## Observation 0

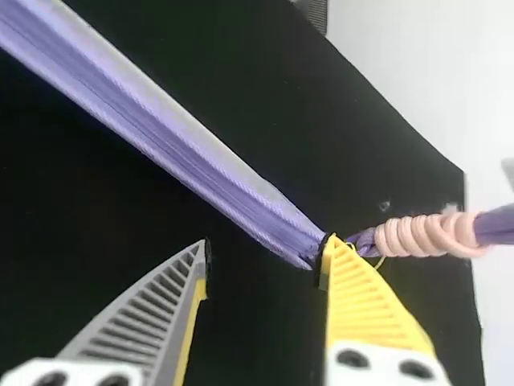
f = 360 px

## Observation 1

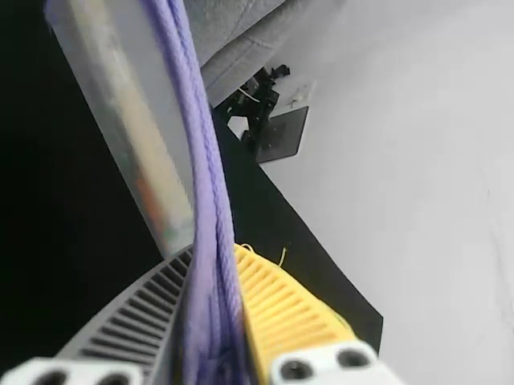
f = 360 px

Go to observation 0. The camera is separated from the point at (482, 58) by 64 centimetres.
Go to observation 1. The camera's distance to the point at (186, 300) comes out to 10 centimetres.
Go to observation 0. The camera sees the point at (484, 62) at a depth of 64 centimetres.
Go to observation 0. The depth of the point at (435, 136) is 68 centimetres.
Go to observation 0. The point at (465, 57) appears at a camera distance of 66 centimetres.
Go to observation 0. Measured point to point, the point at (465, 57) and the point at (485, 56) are 3 centimetres apart.
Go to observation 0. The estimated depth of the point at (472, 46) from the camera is 66 centimetres.
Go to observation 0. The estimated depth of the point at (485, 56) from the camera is 64 centimetres.
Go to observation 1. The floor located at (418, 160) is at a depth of 84 centimetres.
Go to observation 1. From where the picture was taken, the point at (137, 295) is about 10 centimetres away.
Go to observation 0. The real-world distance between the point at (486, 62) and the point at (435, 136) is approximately 15 centimetres.
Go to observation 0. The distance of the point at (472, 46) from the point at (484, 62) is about 5 centimetres.
